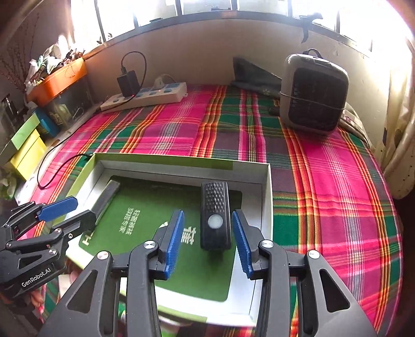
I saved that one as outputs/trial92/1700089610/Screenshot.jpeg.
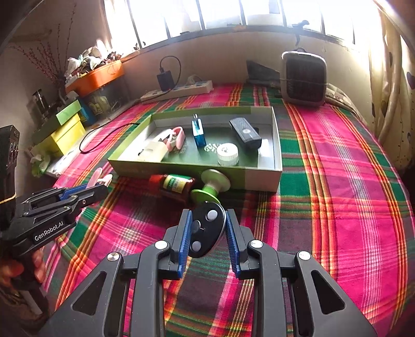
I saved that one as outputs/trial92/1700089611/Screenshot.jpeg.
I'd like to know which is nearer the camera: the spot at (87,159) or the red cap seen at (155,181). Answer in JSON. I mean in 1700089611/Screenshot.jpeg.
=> {"value": "red cap seen at (155,181)"}
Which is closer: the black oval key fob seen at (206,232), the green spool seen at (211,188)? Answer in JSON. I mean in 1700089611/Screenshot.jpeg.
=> {"value": "black oval key fob"}
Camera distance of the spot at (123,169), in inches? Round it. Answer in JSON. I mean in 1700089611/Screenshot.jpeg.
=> {"value_in": 9}
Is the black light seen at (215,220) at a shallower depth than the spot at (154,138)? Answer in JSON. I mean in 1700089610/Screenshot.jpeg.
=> {"value": true}
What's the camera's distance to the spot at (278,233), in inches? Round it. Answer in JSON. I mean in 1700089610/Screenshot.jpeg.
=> {"value_in": 6}
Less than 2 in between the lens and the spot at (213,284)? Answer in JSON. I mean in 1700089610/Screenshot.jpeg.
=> {"value": false}
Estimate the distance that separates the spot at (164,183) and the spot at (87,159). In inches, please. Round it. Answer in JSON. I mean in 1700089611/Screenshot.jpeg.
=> {"value_in": 12}
